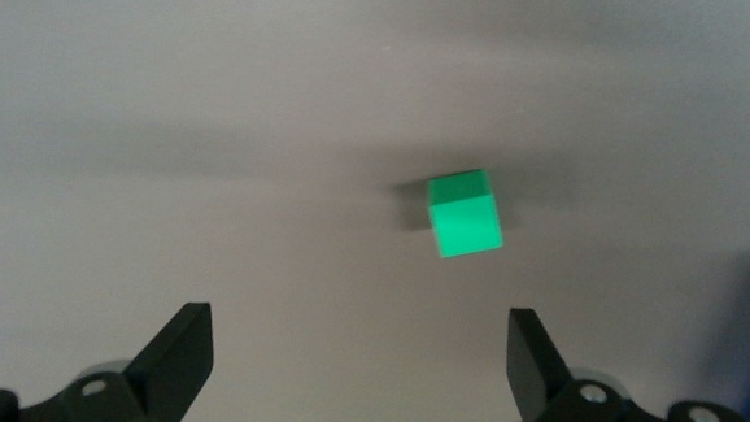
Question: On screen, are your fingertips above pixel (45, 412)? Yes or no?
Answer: yes

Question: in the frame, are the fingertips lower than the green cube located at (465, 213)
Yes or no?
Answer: yes

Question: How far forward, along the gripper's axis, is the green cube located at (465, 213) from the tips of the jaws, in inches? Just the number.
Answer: 4.2

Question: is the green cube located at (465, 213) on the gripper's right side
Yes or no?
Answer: yes

